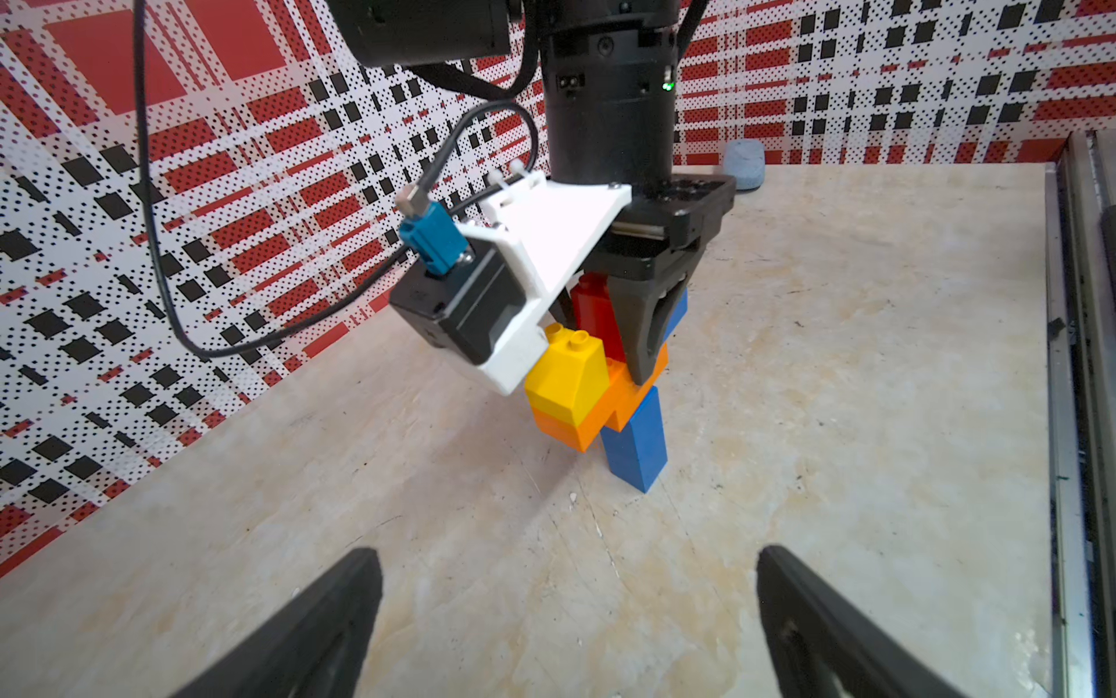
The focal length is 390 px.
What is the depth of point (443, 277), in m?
0.12
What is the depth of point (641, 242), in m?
0.16
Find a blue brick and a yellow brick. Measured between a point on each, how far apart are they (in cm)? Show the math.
Blue brick: pixel (633, 447), depth: about 25.6 cm
Yellow brick: pixel (567, 379), depth: about 18.3 cm
Gap across the image: about 6.5 cm
Depth gap = 25.6 - 18.3 = 7.3 cm
Straight-line distance = sqrt(gap across the image^2 + depth gap^2) = sqrt(6.5^2 + 7.3^2) = 9.8 cm
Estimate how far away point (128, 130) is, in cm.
40.7
